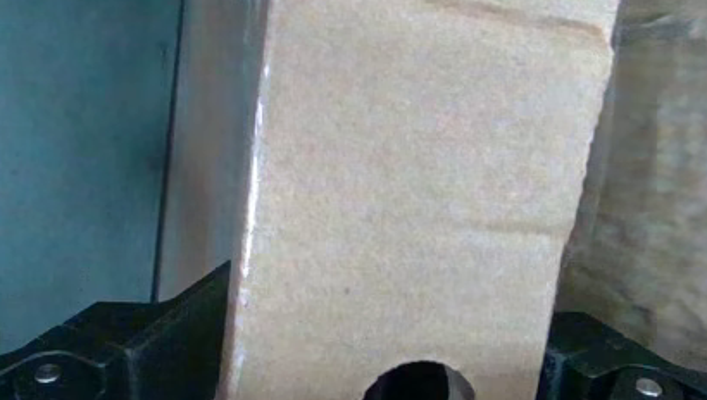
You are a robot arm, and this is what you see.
the surface at x=471, y=361 z-depth: 12.5 centimeters
lens-to-box seen at x=416, y=206 distance: 11.9 centimeters
the surface at x=530, y=235 ↔ the surface at x=402, y=262 distance: 2.2 centimeters
the surface at x=402, y=262 depth value: 12.0 centimeters
the surface at x=449, y=112 ↔ the box seen at x=416, y=206 distance: 1.5 centimeters
measured distance the surface at x=471, y=361 to the surface at x=542, y=354: 1.2 centimeters
the surface at x=357, y=173 z-depth: 11.6 centimeters
the surface at x=542, y=354 depth: 12.8 centimeters
